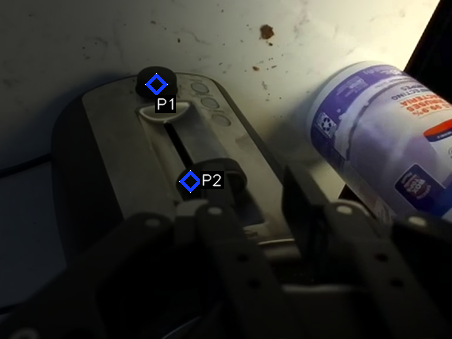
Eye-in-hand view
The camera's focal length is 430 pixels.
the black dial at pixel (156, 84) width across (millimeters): 28
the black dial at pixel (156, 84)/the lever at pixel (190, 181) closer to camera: lever
